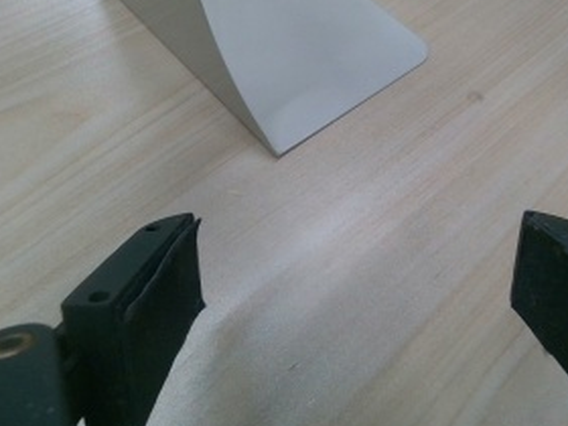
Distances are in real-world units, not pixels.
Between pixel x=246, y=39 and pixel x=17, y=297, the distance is 12.4 centimeters.
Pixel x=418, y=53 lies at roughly 17.8 centimeters from the camera.
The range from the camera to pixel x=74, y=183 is 15.1 centimeters.
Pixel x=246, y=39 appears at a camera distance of 18.2 centimeters.
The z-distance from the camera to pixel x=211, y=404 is 11.9 centimeters.
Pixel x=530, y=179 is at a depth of 15.0 centimeters.
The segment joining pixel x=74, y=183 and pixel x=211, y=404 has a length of 8.5 centimeters.
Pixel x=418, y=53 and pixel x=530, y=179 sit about 6.9 centimeters from each other.
